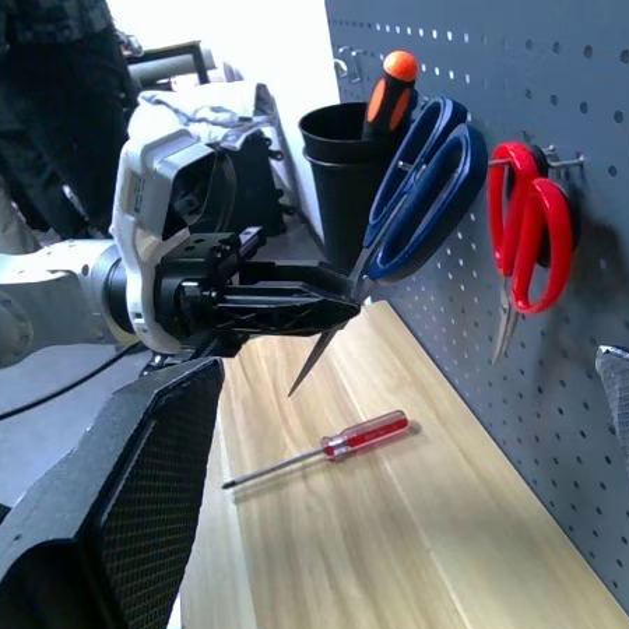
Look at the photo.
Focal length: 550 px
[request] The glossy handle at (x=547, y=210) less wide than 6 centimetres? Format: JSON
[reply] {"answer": true}
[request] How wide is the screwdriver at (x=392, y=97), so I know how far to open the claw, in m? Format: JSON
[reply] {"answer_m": 0.026}
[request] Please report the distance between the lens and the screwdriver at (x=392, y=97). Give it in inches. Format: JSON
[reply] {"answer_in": 14.6}
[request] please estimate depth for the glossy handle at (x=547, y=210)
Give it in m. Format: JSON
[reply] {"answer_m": 0.258}
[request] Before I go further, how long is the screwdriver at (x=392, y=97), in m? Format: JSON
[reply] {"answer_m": 0.059}
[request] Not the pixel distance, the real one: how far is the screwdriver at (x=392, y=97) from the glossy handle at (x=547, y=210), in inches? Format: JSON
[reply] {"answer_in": 6.5}
